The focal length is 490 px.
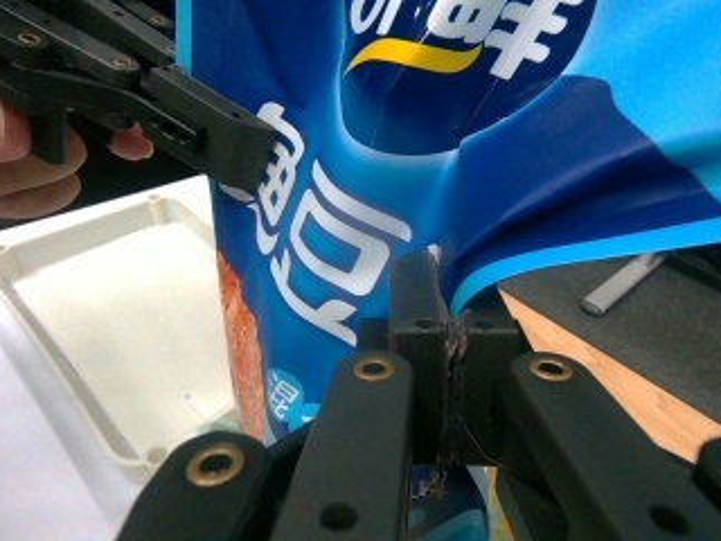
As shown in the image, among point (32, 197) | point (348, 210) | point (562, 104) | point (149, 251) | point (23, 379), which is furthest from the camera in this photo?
point (149, 251)

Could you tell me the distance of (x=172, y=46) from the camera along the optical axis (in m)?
0.168

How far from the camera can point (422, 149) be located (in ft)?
0.335

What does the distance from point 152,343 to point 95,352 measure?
4.8 centimetres

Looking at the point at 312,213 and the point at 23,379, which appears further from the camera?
the point at 23,379

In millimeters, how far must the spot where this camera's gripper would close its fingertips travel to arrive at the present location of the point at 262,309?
69

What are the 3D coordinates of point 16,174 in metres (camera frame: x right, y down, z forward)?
(-0.131, -0.037, 0.192)

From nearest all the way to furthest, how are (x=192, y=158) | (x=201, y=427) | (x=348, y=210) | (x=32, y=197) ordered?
(x=348, y=210) → (x=192, y=158) → (x=32, y=197) → (x=201, y=427)

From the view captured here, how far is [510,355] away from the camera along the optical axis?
0.080 m

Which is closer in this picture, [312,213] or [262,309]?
[312,213]

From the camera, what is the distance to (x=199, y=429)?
389 mm

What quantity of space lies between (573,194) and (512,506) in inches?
1.98

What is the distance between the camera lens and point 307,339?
149mm

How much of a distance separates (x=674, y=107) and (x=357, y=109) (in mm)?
62

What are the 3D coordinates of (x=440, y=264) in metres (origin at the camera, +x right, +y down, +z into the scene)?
(0.017, -0.001, 0.102)

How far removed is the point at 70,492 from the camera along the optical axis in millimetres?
352

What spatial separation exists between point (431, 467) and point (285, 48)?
102 mm

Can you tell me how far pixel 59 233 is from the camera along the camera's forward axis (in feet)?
1.760

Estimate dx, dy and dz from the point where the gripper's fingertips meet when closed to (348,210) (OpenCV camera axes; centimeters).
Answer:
(-1.7, -2.1, 0.7)

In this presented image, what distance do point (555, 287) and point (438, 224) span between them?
160.0cm

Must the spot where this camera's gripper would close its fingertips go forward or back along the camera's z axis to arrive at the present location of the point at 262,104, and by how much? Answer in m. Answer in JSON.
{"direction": "forward", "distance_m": 0.027}

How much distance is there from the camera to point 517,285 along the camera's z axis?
5.187 ft

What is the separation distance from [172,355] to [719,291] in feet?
5.945

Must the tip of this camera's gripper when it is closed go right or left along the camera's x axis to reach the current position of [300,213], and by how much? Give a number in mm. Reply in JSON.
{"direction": "left", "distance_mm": 30}

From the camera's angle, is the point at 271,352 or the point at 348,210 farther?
the point at 271,352

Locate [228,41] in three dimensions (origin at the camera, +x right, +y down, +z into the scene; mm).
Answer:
(-38, -67, 144)

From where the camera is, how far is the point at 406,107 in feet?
0.324
